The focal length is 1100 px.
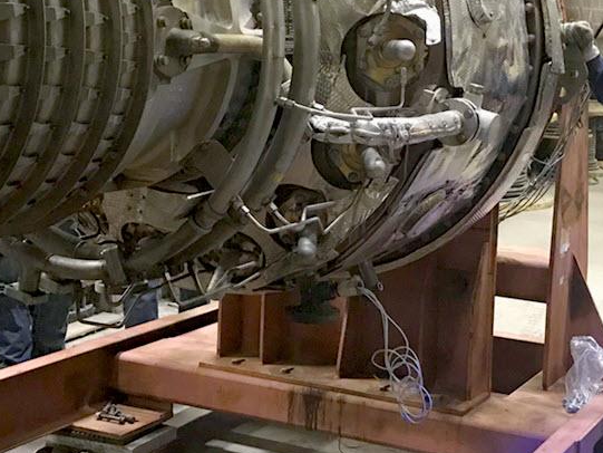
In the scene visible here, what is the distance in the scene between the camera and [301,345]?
372cm

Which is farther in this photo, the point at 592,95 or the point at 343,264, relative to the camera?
the point at 592,95

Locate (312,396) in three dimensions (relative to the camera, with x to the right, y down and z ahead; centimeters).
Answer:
(4, 52, 343)

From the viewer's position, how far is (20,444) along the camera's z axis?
3.38 meters

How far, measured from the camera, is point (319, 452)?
157 inches

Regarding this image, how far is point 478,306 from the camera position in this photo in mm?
3228

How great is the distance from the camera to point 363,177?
230cm

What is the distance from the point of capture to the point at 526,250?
13.0 feet

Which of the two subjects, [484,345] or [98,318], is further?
[98,318]

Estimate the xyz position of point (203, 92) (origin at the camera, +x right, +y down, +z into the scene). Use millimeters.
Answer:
(-189, -260, 2121)

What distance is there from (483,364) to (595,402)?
346mm

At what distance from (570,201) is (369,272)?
0.99m

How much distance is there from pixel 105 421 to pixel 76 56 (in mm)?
2192

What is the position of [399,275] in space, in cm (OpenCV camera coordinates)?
(30, 15, 332)

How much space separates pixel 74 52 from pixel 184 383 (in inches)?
80.9

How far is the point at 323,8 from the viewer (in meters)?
2.25

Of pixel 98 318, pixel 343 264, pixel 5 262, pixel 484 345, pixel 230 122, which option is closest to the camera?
pixel 230 122

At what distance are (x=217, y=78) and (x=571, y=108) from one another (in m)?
1.41

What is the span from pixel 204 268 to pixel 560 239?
54.2 inches

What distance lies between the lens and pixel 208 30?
80.3 inches

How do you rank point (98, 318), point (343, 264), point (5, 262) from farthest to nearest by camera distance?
1. point (98, 318)
2. point (5, 262)
3. point (343, 264)

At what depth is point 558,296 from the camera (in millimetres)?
3377

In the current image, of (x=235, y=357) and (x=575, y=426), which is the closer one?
(x=575, y=426)
